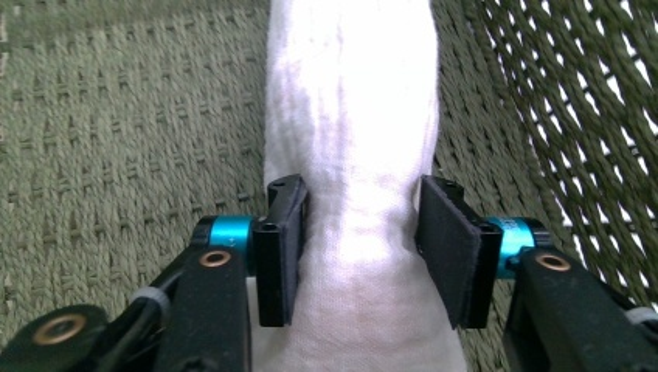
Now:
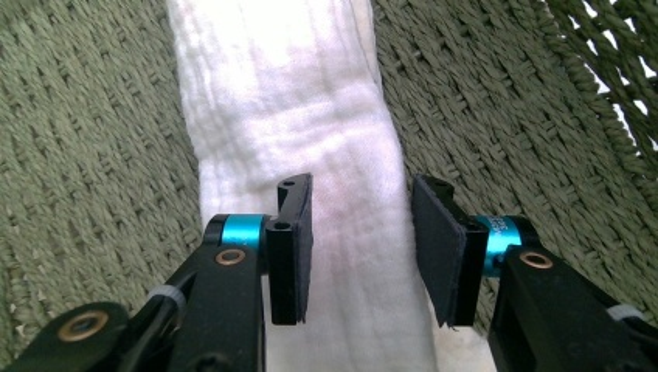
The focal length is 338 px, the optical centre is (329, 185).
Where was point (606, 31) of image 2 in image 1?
[575, 179]
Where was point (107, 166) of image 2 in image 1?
[132, 171]
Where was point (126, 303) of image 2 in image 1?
[101, 309]
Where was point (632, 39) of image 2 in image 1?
[593, 190]
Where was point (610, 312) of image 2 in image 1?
on the gripper
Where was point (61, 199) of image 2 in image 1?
[73, 189]
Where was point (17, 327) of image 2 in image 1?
out of view
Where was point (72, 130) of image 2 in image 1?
[110, 131]
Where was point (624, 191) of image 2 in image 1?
hidden
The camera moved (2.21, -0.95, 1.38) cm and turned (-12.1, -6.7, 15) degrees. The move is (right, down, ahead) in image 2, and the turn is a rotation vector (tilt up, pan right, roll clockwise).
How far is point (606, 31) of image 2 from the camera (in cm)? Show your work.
Match in image 1: (575, 179)
Lens distortion: small
Corrected for the turn = (575, 179) rotated by (12.1, 6.7, -15) degrees = (634, 22)
Shift in x = 634 − 606 = 28 px
Pixels from centre = 634 − 329 = 305 px
Depth = (focal length × move right − pixels from centre × move ahead) / shift = (338 × 2.21 − 305 × 1.38) / 28 = (746.98 − 420.9) / 28 = 326.08 / 28 = 11.6 cm
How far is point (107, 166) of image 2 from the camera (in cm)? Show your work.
Match in image 1: (132, 171)
Lens distortion: small
Corrected for the turn = (132, 171) rotated by (12.1, 6.7, -15) degrees = (173, 147)
Shift in x = 173 − 107 = 66 px
Pixels from centre = 173 − 329 = -156 px
Depth = (focal length × move right − pixels from centre × move ahead) / shift = (338 × 2.21 − (-156) × 1.38) / 66 = (746.98 − (-215.28)) / 66 = 962.26 / 66 = 14.6 cm
